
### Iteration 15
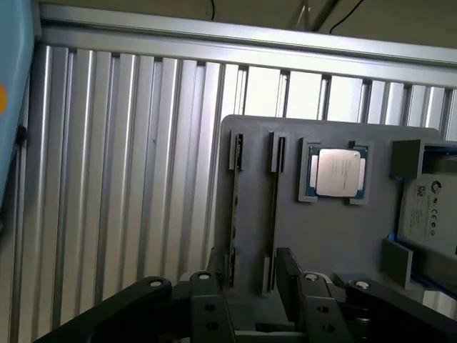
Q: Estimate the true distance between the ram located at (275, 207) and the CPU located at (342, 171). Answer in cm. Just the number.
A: 6.8

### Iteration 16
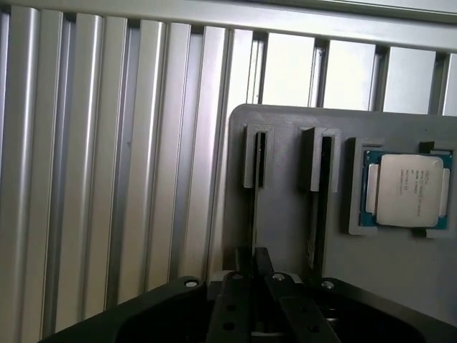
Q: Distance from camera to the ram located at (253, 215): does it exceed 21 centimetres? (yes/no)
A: no

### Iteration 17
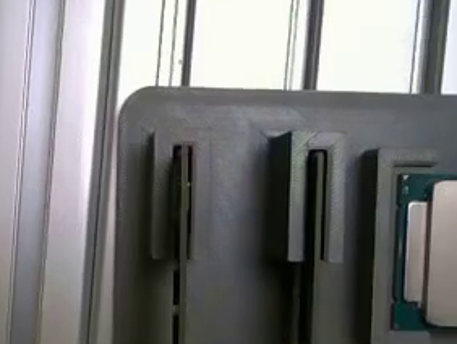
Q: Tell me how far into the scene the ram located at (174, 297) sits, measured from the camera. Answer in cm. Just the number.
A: 18.7
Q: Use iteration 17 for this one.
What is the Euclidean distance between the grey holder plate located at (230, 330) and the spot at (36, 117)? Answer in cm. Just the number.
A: 8.8
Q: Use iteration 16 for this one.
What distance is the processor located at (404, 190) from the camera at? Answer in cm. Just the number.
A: 16.3
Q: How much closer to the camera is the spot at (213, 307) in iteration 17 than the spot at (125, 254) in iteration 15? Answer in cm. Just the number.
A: 8.1
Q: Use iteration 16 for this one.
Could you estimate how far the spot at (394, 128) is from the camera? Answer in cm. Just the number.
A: 17.6
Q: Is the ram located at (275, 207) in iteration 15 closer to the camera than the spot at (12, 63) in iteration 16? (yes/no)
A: no
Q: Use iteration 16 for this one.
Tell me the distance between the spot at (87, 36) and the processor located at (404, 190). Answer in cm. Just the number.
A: 21.4
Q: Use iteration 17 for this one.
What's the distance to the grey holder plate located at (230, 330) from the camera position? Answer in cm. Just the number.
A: 19.1
